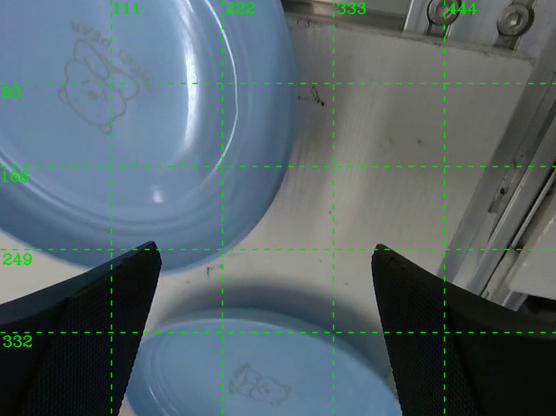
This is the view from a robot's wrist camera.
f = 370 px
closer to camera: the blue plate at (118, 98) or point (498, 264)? The blue plate at (118, 98).
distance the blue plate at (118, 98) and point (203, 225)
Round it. Roughly 3 in.
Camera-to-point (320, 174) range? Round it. Roughly 7 in.
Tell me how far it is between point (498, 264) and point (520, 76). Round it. Roughly 4 in.
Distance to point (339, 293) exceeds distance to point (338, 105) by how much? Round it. Roughly 2 in.
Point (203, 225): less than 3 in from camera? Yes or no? No.
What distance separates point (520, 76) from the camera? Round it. Roughly 6 in.
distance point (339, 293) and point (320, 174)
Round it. Roughly 3 in.
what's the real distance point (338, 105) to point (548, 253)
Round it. Roughly 5 in.
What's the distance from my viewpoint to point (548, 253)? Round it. Roughly 7 in.
